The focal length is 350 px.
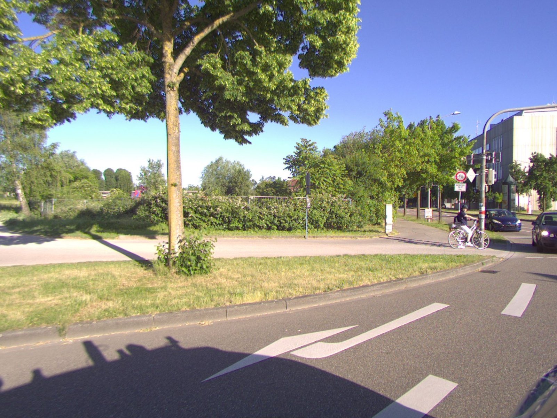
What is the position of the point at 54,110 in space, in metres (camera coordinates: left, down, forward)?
(4.02, -1.69, 6.12)

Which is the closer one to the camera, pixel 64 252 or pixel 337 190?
pixel 64 252

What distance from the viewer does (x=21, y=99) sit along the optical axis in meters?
5.95

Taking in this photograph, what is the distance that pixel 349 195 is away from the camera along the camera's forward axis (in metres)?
23.0

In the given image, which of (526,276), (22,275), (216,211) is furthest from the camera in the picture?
(216,211)

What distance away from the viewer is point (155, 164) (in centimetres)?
7552

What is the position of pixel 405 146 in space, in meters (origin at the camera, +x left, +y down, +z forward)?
(-9.01, -4.26, 24.66)

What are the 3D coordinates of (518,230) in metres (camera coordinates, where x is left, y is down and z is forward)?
(-15.66, 1.31, 22.76)

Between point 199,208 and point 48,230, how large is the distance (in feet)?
22.6

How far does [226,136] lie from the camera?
803 centimetres

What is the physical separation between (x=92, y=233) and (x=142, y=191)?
6837 centimetres

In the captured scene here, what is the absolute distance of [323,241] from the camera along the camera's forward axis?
1389 centimetres

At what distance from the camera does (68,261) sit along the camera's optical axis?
8.18 meters

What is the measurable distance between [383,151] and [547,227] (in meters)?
16.3

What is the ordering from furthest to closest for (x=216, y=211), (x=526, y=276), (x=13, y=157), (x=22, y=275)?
(x=13, y=157) → (x=216, y=211) → (x=526, y=276) → (x=22, y=275)

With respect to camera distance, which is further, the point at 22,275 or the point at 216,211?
the point at 216,211

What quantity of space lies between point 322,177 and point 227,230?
850cm

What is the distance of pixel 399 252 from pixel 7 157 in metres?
30.5

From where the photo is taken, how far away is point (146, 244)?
1143 cm

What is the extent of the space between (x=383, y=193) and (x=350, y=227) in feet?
22.4

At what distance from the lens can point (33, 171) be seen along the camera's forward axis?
28817 mm

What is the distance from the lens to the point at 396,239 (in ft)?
50.2

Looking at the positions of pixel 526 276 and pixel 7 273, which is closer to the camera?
pixel 7 273
